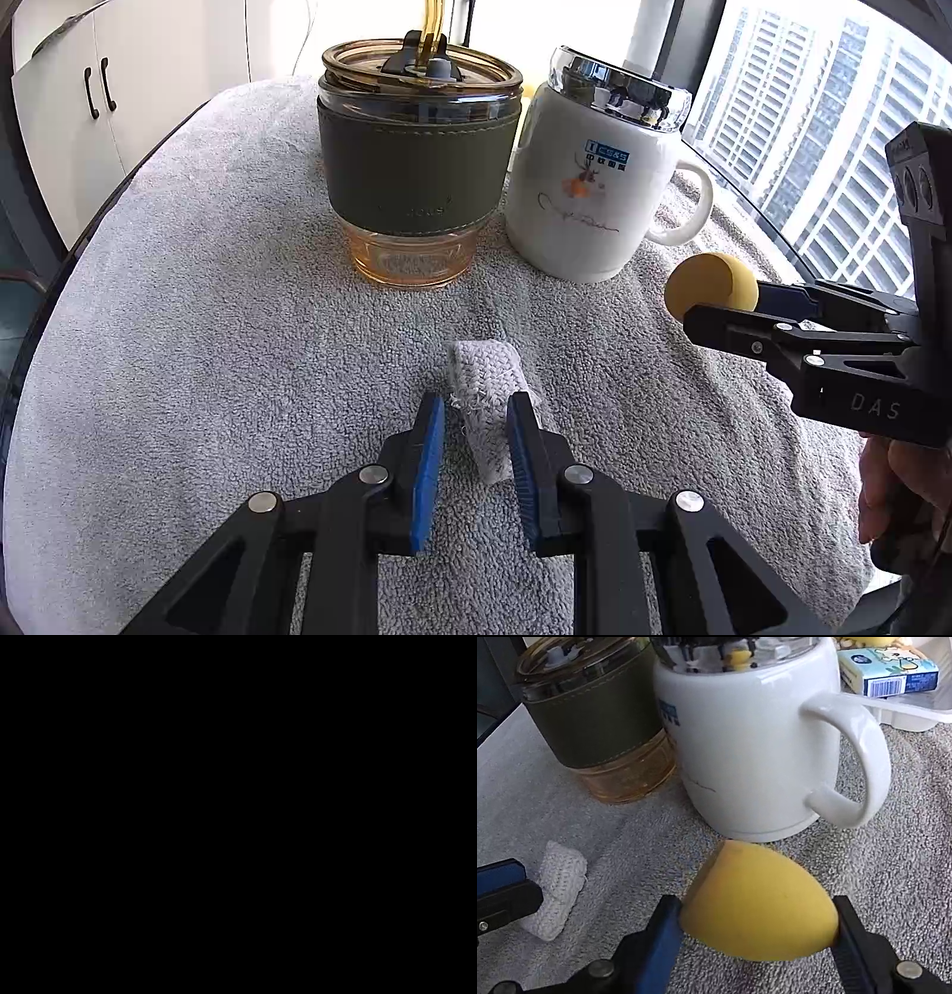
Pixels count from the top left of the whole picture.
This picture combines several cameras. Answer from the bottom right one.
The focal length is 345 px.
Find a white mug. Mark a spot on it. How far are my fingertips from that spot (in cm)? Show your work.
Where the fingertips would meet: at (756, 911), depth: about 12.9 cm
White mug: at (752, 741), depth: about 13.3 cm
Forward = object depth - fingertip depth = 13.3 - 12.9 = 0.4 cm
Right of the fingertips: about -0.1 cm
Down from the fingertips: about -6.6 cm
Straight-line distance = sqrt(forward^2 + right^2 + down^2) = sqrt(0.4^2 + (-0.1)^2 + (-6.6)^2) = 6.6 cm
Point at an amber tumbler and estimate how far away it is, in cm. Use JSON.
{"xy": [595, 718], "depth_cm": 16.2}
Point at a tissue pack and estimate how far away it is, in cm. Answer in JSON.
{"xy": [887, 676], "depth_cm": 23.9}
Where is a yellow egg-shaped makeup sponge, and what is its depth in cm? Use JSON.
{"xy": [758, 912], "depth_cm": 9.7}
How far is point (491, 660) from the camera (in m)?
0.90
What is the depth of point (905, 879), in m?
0.16
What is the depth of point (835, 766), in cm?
16.9
